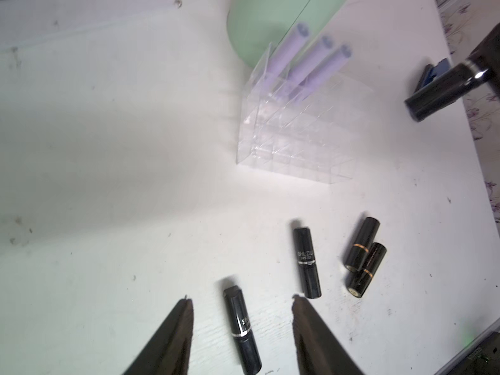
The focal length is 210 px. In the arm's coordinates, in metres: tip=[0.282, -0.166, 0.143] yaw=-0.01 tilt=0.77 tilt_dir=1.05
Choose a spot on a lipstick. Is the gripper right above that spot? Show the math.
Lipstick: pixel (232, 293)
Spot straight below the gripper: (188, 264)
Offset right in the image ≈ 0.040 m
Offset up in the image ≈ -0.026 m
Image right, in the arm's axes = (cos(yaw), sin(yaw)) = (cos(-0.01), sin(-0.01)) = (1.000, -0.010)
Image up, in the arm's axes = (-sin(yaw), cos(yaw)) = (0.010, 1.000)
Move = offset right × image right + offset up × image up = 0.040 × (1.000, -0.010) + (-0.026) × (0.010, 1.000) = (0.040, -0.026) m
Target = tip + move = (0.282, -0.166) + (0.040, -0.026) = (0.322, -0.192) m
Distance to move = √(0.040² + (-0.026)²) = 0.048 m
Lined up (within 0.02 m)? 0.048 ≥ 0.02, so no
